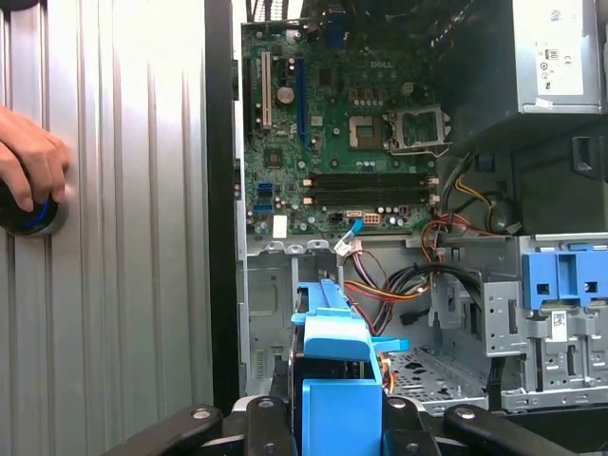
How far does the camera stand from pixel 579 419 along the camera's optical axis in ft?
1.011

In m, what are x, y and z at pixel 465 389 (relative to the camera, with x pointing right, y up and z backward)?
(0.145, -0.140, -0.333)

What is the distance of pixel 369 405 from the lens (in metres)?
0.102

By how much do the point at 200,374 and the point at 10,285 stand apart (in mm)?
239

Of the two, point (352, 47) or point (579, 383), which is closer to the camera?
point (579, 383)

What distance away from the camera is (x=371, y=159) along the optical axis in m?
0.451

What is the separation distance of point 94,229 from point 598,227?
1.741 feet

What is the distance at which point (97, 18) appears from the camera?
1.447ft

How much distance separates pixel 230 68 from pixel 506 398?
13.26 inches

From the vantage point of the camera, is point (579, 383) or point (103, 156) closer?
point (579, 383)

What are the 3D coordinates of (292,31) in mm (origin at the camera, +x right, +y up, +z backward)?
(-14, 242, -449)

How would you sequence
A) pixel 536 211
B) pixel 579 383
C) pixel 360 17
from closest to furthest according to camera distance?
pixel 579 383
pixel 360 17
pixel 536 211

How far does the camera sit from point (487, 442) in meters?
0.089

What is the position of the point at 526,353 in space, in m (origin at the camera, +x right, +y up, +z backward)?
(0.186, -0.101, -0.310)

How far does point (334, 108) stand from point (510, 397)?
344mm

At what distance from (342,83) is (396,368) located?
33.6cm

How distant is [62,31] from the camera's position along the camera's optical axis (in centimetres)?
43.7

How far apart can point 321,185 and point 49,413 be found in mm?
406

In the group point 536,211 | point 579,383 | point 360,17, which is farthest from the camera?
point 536,211

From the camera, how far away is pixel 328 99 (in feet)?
1.473

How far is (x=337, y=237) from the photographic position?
0.452m

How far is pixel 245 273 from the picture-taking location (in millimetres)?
282
